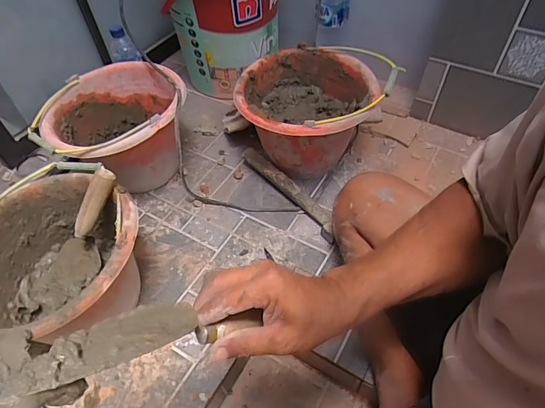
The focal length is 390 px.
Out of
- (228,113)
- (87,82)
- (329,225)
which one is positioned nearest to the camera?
(329,225)

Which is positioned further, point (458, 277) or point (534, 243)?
point (458, 277)

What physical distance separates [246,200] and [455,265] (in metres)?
0.523

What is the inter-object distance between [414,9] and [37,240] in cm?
129.3

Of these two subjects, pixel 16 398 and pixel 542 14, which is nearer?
pixel 16 398

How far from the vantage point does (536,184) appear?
0.283 m

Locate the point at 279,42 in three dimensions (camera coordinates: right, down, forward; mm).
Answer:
(21, -470, 1123)

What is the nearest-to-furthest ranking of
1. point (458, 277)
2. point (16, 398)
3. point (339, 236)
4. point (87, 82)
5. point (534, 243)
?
1. point (16, 398)
2. point (534, 243)
3. point (458, 277)
4. point (339, 236)
5. point (87, 82)

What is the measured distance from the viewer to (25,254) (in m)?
0.687

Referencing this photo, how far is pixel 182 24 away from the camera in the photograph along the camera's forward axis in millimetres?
965

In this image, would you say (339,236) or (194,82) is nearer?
(339,236)

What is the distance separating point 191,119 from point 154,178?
0.813 feet

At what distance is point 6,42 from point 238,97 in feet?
2.334

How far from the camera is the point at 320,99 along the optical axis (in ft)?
3.057

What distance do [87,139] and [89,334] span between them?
26.91 inches

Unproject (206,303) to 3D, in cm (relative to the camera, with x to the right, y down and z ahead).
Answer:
(-6.0, 9.2, 35.4)

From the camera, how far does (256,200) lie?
2.829ft

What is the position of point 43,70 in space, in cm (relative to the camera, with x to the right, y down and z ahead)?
(-65.1, -38.0, 109.6)

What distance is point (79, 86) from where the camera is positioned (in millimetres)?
850

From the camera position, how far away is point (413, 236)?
0.409 meters

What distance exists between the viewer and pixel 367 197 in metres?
0.652

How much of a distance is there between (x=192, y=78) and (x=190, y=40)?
0.134 meters

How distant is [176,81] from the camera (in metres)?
0.840
